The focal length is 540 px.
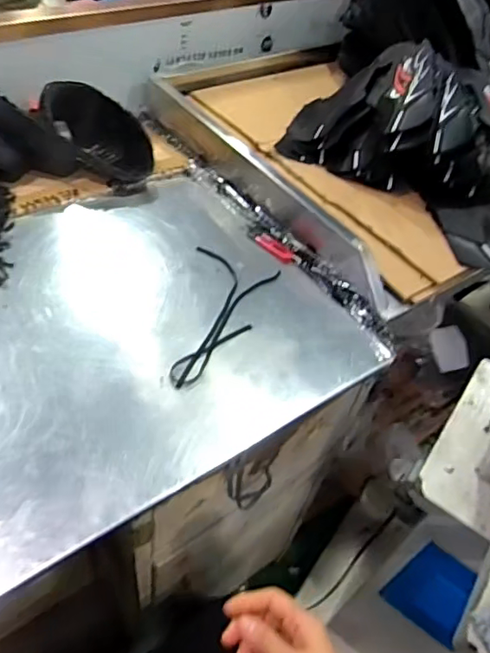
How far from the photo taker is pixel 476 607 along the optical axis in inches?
23.38

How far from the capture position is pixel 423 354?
1.486m

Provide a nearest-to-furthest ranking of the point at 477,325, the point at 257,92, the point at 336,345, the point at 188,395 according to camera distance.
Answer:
the point at 188,395, the point at 336,345, the point at 257,92, the point at 477,325

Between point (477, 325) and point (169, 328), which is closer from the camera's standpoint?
point (169, 328)

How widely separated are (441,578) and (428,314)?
53.7cm

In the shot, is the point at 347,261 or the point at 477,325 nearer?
the point at 347,261

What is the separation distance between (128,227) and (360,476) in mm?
845

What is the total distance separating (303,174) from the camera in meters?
0.872

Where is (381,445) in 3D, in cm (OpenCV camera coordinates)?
(31.4, 27.6, 126.8)

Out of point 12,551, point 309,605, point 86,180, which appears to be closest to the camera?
point 12,551

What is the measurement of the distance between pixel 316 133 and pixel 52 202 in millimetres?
435

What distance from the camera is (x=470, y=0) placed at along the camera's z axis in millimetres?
937

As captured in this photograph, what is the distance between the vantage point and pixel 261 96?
3.489 feet

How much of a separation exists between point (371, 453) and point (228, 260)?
721 millimetres

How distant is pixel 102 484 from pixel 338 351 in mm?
324

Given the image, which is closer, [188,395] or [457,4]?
[188,395]

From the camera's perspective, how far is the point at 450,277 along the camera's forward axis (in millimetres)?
735

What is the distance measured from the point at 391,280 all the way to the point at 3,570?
22.77 inches

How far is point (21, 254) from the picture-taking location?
709mm

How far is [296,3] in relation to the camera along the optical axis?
42.00 inches

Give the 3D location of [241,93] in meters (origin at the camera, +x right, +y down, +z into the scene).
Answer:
(-0.008, -0.475, 1.083)

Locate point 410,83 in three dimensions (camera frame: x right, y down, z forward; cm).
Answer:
(25.4, -37.5, 82.8)

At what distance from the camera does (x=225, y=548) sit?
2.763ft
